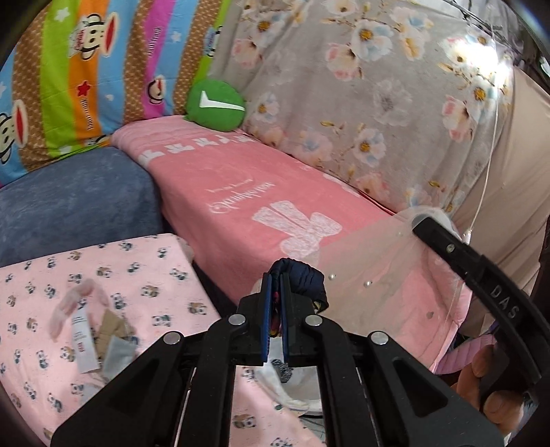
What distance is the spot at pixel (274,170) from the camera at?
869 mm
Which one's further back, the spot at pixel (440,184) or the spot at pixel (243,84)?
the spot at pixel (243,84)
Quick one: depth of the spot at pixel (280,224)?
589 mm
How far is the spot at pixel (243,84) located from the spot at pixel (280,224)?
952 mm
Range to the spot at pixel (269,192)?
713 mm
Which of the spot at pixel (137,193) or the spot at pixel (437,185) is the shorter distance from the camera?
the spot at pixel (137,193)
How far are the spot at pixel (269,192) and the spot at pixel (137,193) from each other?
466 mm
